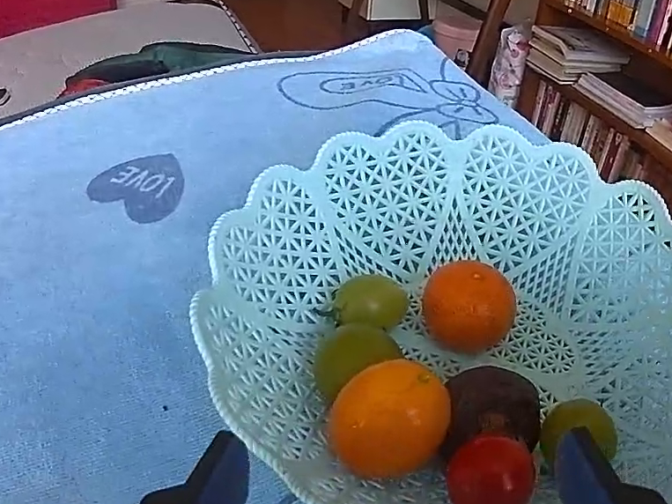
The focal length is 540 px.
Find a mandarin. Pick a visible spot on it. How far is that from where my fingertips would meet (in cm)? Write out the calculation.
Where the fingertips would meet: at (401, 438), depth: about 13.1 cm
Mandarin: at (468, 303), depth: about 21.8 cm
Forward = object depth - fingertip depth = 21.8 - 13.1 = 8.7 cm
Right of the fingertips: about 2.7 cm
Down from the fingertips: about -3.2 cm
Total distance = sqrt(forward^2 + right^2 + down^2) = sqrt(8.7^2 + 2.7^2 + (-3.2)^2) = 9.7 cm
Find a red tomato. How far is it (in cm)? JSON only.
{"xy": [489, 478], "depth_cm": 16.0}
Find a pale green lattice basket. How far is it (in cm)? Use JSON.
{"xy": [585, 207], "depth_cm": 26.4}
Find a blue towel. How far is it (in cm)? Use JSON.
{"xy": [11, 331], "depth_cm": 21.5}
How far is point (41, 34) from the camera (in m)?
1.520
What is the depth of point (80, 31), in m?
1.520
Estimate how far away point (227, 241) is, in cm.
20.3
